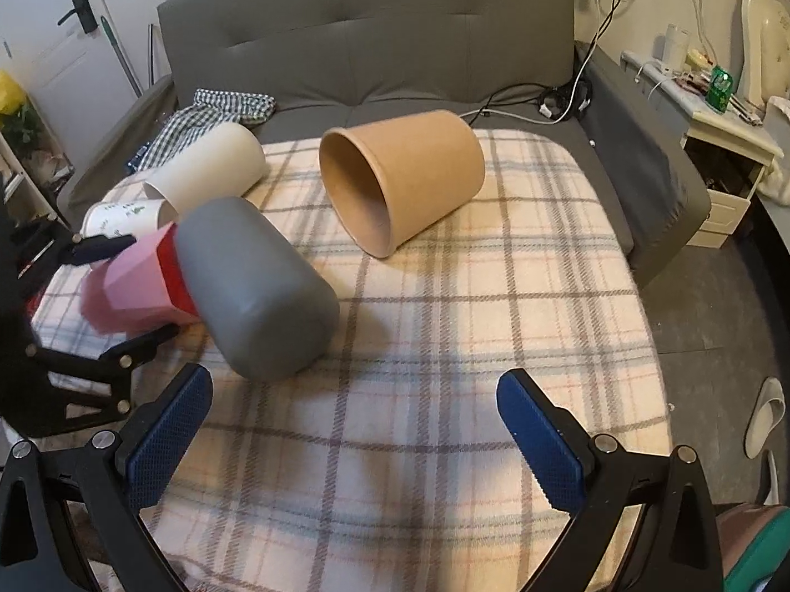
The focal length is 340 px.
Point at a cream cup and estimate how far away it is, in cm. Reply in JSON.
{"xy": [211, 167], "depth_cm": 25.8}
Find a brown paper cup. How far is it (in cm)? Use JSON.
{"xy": [400, 185], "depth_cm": 18.2}
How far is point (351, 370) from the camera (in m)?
0.190
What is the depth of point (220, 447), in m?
0.169
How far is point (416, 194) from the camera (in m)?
0.190
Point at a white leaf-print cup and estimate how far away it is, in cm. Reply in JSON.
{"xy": [126, 217], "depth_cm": 23.3}
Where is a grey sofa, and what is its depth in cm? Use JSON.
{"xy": [384, 40], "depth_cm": 69.5}
